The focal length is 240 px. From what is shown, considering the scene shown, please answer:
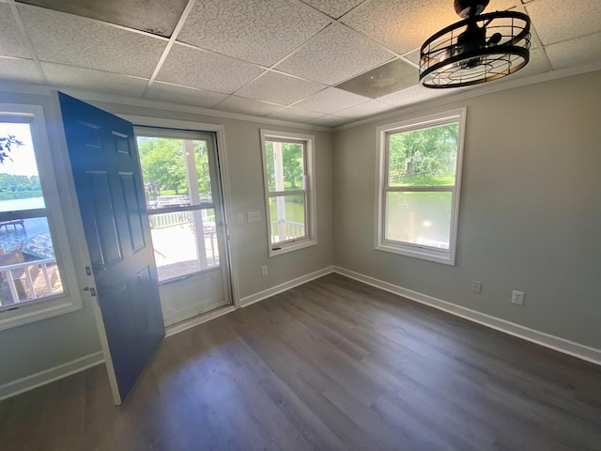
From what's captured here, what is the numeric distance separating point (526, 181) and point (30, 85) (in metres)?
3.97

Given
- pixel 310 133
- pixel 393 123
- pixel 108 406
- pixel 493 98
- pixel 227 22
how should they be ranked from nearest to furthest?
1. pixel 227 22
2. pixel 108 406
3. pixel 493 98
4. pixel 393 123
5. pixel 310 133

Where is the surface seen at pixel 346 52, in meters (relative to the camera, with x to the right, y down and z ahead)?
(0.28, -1.07, 1.45)

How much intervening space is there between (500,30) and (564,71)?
41.0 inches

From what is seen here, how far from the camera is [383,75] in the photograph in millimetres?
1823

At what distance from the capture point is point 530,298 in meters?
2.13

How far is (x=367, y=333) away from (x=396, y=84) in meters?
2.31

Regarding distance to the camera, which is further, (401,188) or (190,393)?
(401,188)

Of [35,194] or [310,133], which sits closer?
[35,194]

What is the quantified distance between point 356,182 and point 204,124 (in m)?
2.11

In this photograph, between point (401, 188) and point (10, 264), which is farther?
point (401, 188)

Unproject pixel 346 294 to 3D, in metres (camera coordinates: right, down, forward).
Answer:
(0.63, 0.94, 3.19)

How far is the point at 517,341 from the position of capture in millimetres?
2141

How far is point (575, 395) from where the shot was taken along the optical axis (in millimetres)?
1603

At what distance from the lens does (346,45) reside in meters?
1.38

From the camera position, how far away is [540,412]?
1.50 meters

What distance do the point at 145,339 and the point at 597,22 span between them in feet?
11.9

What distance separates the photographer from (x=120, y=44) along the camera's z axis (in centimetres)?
127

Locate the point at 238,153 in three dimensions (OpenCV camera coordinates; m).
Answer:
(-0.73, -0.84, 2.75)

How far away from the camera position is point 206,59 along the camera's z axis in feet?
4.83

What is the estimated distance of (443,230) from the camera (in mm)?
2691

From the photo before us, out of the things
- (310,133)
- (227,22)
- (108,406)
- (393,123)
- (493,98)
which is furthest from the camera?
(310,133)

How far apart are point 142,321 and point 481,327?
3.20 meters
